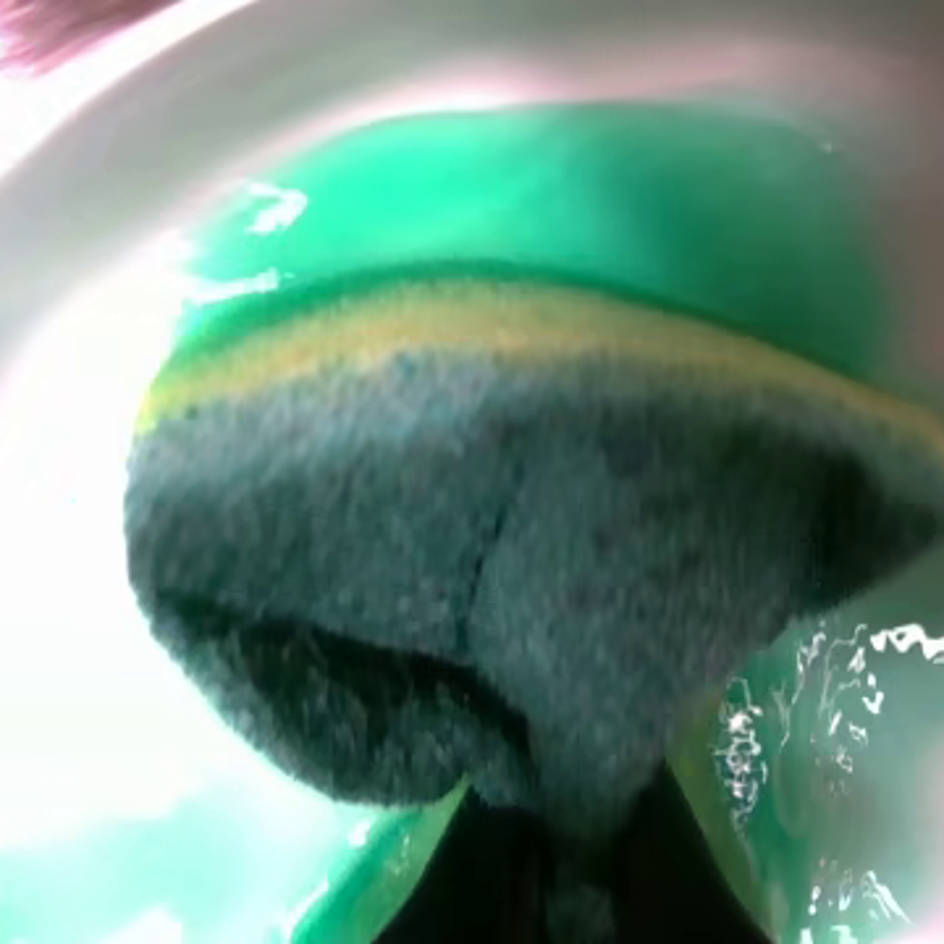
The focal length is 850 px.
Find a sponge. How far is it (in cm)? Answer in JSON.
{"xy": [523, 460], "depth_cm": 8.5}
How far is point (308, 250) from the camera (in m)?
0.086
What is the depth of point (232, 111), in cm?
8.0
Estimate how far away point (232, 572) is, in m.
0.092
